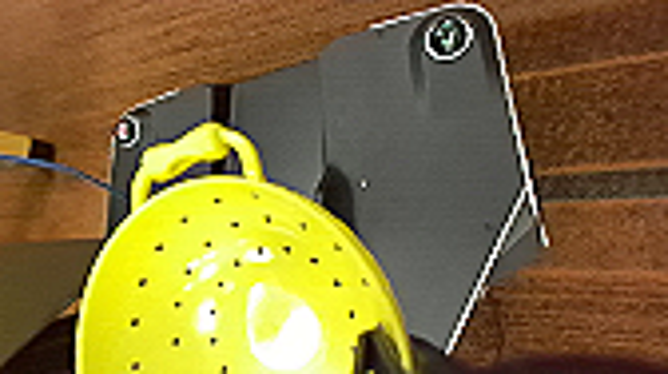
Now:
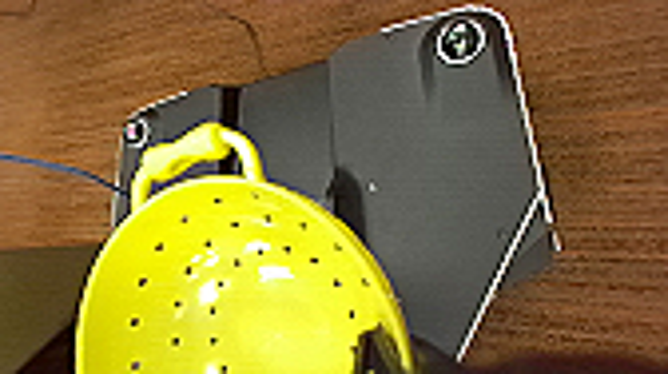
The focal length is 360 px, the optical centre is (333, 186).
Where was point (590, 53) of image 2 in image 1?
out of view
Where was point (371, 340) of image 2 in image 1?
on the gripper
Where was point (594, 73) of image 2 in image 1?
out of view
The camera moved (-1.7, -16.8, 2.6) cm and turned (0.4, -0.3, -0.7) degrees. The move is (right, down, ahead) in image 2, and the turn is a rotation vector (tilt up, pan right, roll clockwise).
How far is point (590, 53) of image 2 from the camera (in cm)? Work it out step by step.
Same point in image 1: out of view, so can't triangulate
Depth ≈ 49.5 cm
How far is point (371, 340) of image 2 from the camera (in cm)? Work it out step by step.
Same point in image 1: it moves with the camera, so can't triangulate
Depth ≈ 12.6 cm
